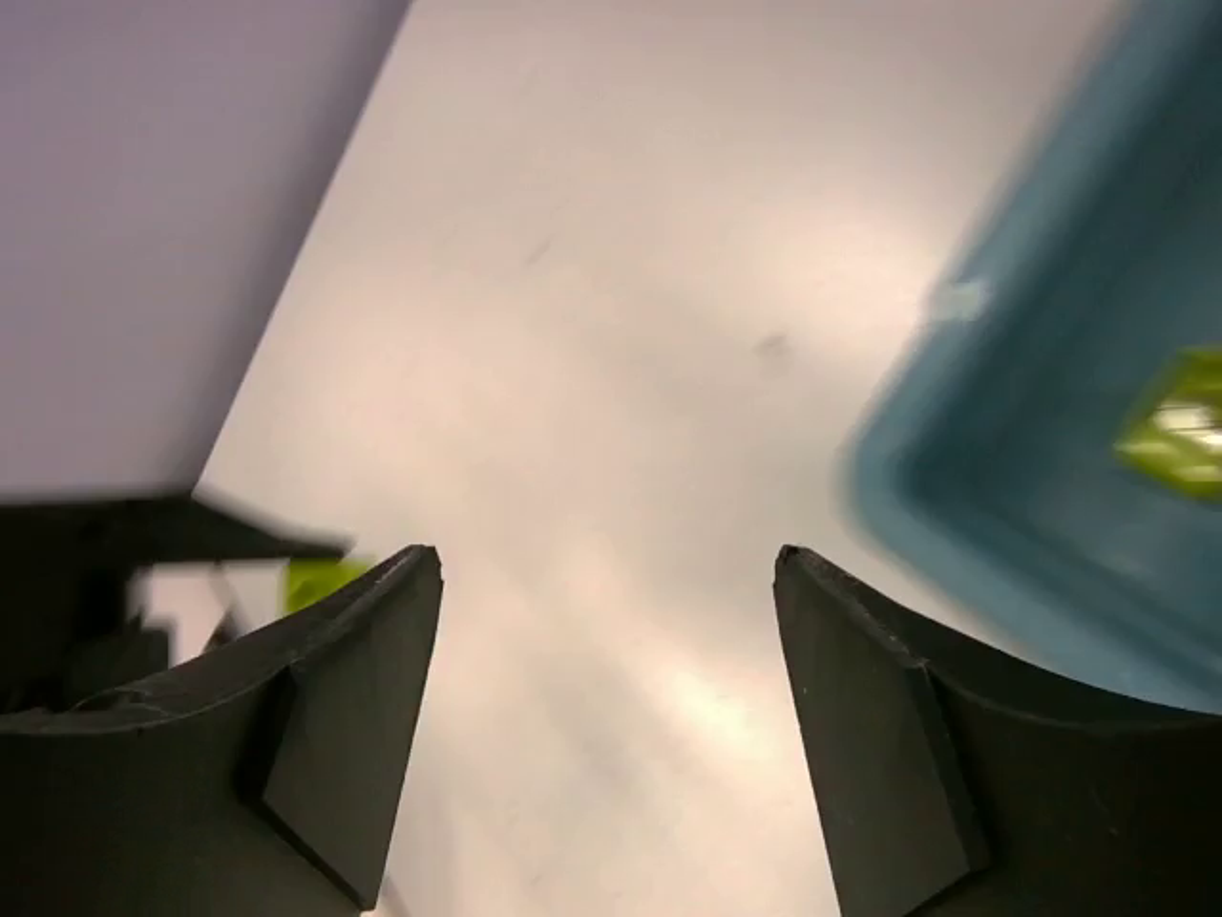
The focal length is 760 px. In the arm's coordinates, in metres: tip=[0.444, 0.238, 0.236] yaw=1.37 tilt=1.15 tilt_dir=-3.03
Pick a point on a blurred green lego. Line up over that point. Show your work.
Blurred green lego: at (1175, 421)
Where the gripper would land: (903, 584)
Offset right in the picture ≈ 0.105 m
Offset up in the picture ≈ 0.055 m
Picture right, in the arm's axes = (cos(yaw), sin(yaw)) = (cos(1.37), sin(1.37)) = (0.199, 0.980)
Picture up, in the arm's axes = (-sin(yaw), cos(yaw)) = (-0.980, 0.199)
Move = offset right × picture right + offset up × picture up = 0.105 × (0.199, 0.980) + 0.055 × (-0.980, 0.199) = (-0.033, 0.114) m
Target = tip + move = (0.444, 0.238) + (-0.033, 0.114) = (0.411, 0.352) m
Length of the move = √((-0.033)² + 0.114²) = 0.119 m
Already lined up (within 0.02 m)? 0.119 ≥ 0.02, so no
